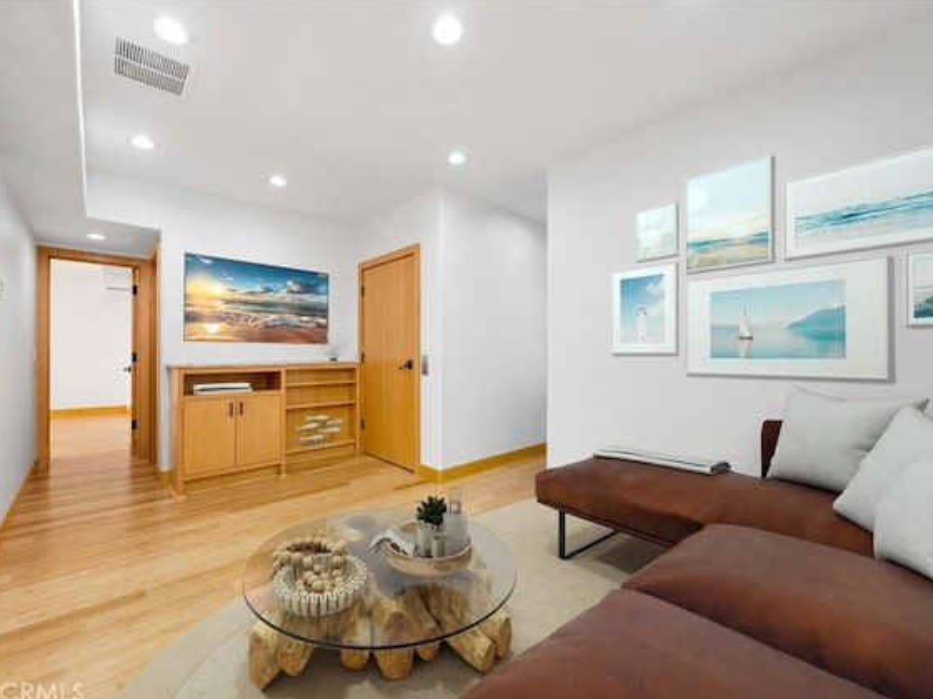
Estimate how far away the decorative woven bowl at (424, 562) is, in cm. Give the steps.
Edges: (385, 560), (472, 553)
True span ≈ 31.1 cm
Apparent span = √((472 − 385)² + (560 − 553)²) = 87 px
Focal length ≈ 410 px
Depth = focal length × true span ÷ apparent span = 410 × 31.1 ÷ 87 = 146.6 cm
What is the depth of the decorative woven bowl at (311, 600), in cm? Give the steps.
Edges: (272, 596), (368, 579)
True span ≈ 30.2 cm
Apparent span = √((368 − 272)² + (596 − 579)²) = 97 px
Depth = focal length × true span ÷ apparent span = 410 × 30.2 ÷ 97 = 127.6 cm
